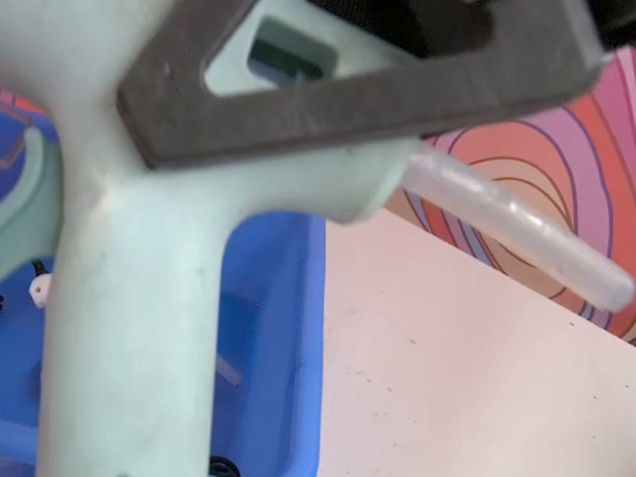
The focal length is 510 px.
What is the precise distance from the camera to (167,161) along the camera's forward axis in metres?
0.092

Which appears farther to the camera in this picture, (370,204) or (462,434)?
(462,434)

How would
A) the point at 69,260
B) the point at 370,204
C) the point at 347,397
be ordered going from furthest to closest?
the point at 347,397 > the point at 370,204 > the point at 69,260

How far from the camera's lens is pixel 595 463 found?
0.519 meters

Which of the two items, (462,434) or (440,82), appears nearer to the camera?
(440,82)

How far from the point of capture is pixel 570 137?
0.680 meters

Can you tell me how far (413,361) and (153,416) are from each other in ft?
1.564

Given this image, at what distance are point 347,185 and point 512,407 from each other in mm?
497

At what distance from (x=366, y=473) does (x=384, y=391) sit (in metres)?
0.091

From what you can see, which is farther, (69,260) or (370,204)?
(370,204)

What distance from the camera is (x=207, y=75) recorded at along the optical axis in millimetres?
94

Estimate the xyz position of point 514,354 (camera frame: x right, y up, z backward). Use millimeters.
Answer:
(216, -125, -604)

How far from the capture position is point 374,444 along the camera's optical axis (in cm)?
45.3

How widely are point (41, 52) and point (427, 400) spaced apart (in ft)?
1.585

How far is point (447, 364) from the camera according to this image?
557 mm

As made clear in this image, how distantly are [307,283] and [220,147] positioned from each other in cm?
30.9

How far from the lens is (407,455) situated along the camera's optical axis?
455 mm

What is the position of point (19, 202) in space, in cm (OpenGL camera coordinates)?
(-6.6, 0.7, -10.4)

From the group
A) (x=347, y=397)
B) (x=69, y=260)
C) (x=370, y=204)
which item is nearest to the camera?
(x=69, y=260)

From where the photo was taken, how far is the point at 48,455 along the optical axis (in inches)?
3.60

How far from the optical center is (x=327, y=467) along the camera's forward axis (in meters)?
0.420

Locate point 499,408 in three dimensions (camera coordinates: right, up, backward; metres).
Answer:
(0.177, -0.163, -0.533)
